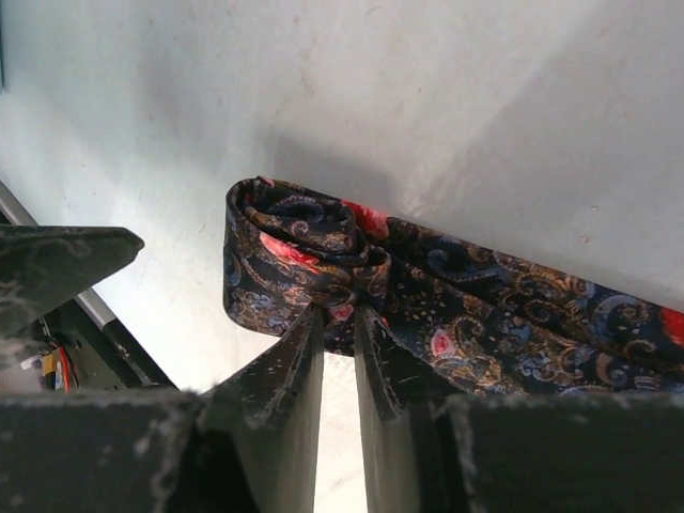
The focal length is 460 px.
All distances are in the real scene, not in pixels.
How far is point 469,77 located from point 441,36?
1.2cm

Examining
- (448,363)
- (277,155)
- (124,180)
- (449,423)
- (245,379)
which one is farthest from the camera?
(124,180)

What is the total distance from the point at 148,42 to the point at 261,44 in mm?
56

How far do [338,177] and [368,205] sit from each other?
0.043 ft

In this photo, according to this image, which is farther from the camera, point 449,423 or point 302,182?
point 302,182

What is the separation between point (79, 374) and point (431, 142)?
0.32 meters

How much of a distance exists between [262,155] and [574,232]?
10.1 centimetres

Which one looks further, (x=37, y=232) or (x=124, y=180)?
(x=124, y=180)

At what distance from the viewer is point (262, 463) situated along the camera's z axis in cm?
4.9

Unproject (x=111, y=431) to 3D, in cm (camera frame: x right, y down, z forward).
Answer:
(-1.7, 1.3, 3.3)

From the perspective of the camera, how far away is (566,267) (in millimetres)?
117

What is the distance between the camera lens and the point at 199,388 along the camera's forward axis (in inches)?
10.10

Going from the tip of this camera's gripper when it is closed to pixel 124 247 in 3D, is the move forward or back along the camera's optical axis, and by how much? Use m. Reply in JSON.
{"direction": "forward", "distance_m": 0.021}

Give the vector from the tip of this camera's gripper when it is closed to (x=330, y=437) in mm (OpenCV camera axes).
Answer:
(-3, 63, 55)

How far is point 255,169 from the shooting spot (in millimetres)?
164

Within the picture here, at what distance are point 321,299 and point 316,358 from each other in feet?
0.08

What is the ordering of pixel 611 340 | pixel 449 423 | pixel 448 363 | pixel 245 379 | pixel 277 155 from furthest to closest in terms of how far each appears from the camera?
pixel 277 155, pixel 448 363, pixel 611 340, pixel 245 379, pixel 449 423

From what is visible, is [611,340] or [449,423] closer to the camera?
[449,423]

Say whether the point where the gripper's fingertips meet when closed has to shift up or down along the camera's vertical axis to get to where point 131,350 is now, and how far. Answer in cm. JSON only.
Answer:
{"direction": "down", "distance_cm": 4.0}

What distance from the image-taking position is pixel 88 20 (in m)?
0.18

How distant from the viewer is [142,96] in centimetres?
18.3

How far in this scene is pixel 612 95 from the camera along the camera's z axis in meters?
0.10

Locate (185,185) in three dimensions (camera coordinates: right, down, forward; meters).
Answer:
(-0.065, -0.029, 0.190)

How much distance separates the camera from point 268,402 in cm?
7.3

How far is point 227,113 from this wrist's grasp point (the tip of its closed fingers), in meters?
0.08

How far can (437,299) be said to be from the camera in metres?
0.13

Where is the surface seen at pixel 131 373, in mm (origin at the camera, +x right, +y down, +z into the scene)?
(-134, 74, 290)
